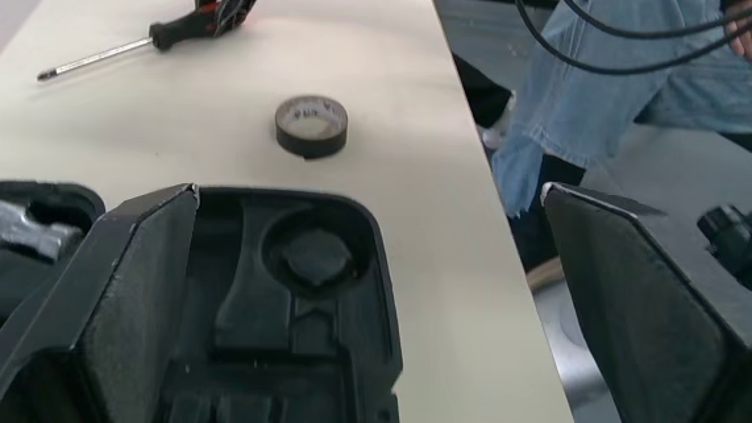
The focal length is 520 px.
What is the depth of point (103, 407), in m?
0.06
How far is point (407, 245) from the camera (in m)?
0.30
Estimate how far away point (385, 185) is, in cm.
33.5
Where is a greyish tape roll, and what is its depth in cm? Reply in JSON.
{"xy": [311, 121], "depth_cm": 35.8}
